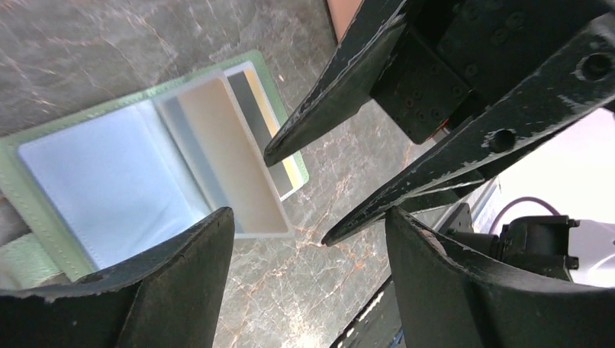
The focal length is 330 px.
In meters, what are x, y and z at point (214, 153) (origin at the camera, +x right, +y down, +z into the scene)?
(-0.050, -0.011, 0.179)

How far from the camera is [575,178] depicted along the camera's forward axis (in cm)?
58.0

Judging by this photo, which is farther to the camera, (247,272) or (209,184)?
(247,272)

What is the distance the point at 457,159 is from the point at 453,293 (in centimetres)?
6.2

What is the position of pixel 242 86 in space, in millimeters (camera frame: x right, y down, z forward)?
(-41, -55, 208)

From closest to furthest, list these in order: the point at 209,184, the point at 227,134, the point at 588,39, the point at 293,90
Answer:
the point at 588,39
the point at 227,134
the point at 209,184
the point at 293,90

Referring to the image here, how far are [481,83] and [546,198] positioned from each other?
626mm

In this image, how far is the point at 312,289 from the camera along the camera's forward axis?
26.9cm

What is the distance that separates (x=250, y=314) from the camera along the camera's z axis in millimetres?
226

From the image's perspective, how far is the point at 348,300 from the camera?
0.302 metres

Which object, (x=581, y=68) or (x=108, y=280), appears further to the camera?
(x=581, y=68)

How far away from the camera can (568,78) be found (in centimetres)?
10.1

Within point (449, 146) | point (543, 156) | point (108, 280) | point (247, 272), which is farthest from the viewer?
point (543, 156)

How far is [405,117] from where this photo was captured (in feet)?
0.592

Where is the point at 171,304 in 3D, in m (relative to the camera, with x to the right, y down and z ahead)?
(-0.034, 0.032, 0.082)

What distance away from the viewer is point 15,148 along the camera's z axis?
14.1cm

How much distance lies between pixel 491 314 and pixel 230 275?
7.15 inches

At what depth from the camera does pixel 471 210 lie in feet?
1.775

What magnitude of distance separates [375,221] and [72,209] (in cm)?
13.6

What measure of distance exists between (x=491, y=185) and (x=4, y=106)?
0.690 metres

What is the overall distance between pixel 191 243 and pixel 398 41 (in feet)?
0.397

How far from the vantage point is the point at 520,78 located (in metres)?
0.128

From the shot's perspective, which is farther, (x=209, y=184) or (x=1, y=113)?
(x=209, y=184)
